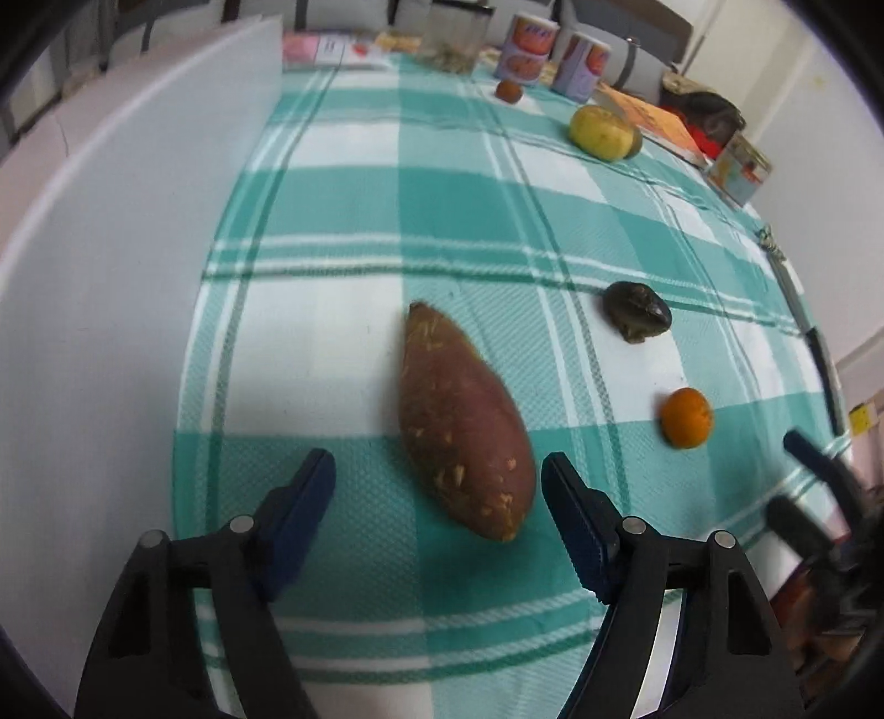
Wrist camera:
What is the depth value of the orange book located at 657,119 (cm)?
39.5 cm.

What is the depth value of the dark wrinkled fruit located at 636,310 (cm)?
15.6 cm.

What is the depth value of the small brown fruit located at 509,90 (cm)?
29.0 cm.

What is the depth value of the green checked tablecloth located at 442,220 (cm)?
18.3 cm.

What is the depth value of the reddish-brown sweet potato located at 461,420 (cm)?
9.7 cm.

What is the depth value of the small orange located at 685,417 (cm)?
13.7 cm.

